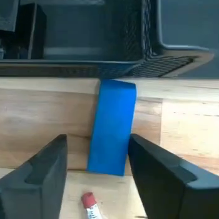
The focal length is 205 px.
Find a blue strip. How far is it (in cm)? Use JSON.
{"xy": [112, 126], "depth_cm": 10.6}
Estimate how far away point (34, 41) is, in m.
0.100
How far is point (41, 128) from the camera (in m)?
0.112
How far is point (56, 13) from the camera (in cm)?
11.6
